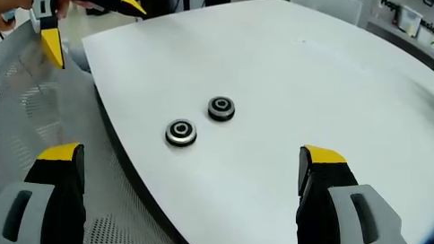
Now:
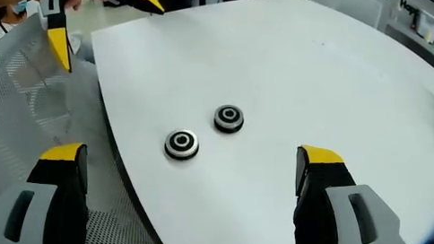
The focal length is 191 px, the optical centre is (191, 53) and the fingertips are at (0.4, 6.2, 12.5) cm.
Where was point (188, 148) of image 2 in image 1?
[187, 136]
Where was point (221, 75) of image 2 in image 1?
[211, 72]
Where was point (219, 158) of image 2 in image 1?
[215, 144]
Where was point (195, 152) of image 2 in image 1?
[194, 139]
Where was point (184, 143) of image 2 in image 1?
[183, 131]
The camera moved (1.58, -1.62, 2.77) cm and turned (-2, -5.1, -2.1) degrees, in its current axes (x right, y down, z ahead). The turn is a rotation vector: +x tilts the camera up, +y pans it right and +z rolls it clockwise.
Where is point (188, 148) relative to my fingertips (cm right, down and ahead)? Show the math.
Same point in image 1: (187, 136)
Lens distortion: too large to triangulate
Estimated depth ~ 21.2 cm
Right of the camera ~ -0.4 cm
Down from the camera ~ 11.6 cm
From the fingertips = (right, down, depth) - fingertips = (-0.4, 11.6, 21.2) - (0.4, 6.2, 12.5) = (-0.8, 5.4, 8.7) cm
Would the fingertips close on that exact spot? no
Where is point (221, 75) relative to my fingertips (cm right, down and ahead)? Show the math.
Same point in image 1: (211, 72)
Lens distortion: small
Without the rotation = (211, 72) rotated by (2, 5.1, 2.1) degrees = (228, 67)
Disparity in y = 67 - 75 = -8 px, too small to triangulate
Estimated depth ~ 37.1 cm
Right of the camera = (x - centre x) * depth / focal length = (221 - 191) * 37.1 / 191 = 5.8 cm
Down from the camera = (y - centre y) * depth / focal length = (75 - 53) * 37.1 / 191 = 4.3 cm
From the fingertips = (right, down, depth) - fingertips = (5.8, 4.3, 37.1) - (0.4, 6.2, 12.5) = (5.4, -1.9, 24.6) cm
Would the fingertips close on that exact spot? no
